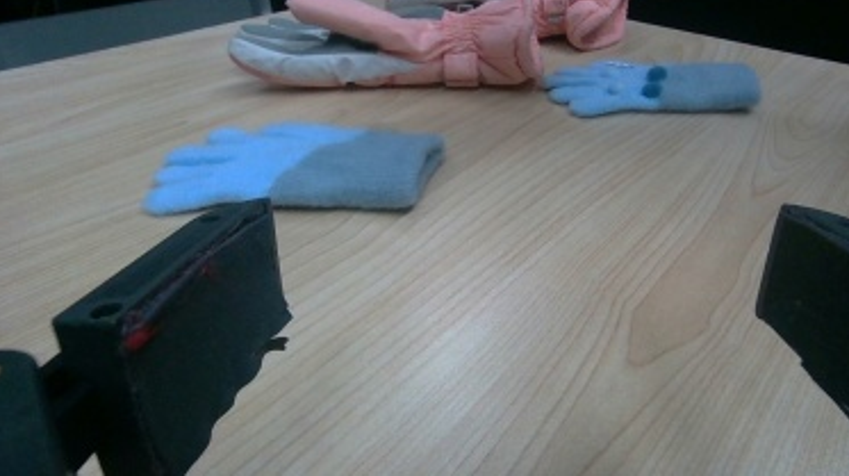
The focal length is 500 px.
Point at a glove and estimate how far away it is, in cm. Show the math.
Position in the image: (308, 165)
Edges: (161, 169), (437, 164)
Apparent span = √((437 − 161)² + (169 − 164)²) = 276 px
Real span ≈ 13.7 cm
Depth = focal length × real span / apparent span = 500 × 13.7 / 276 = 24.8 cm
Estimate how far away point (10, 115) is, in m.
0.304
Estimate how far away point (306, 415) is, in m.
0.140
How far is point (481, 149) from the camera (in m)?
0.271
